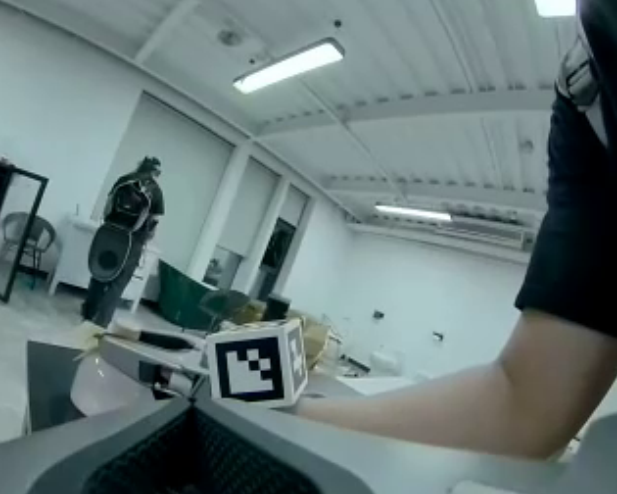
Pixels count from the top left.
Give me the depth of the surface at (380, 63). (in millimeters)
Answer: 2380mm.
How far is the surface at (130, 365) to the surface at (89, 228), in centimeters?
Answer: 268.0cm.
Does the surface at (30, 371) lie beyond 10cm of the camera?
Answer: Yes.
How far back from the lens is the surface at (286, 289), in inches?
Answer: 180.3in.
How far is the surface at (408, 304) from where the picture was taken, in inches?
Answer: 199.3in.
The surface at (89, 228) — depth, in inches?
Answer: 85.9in.
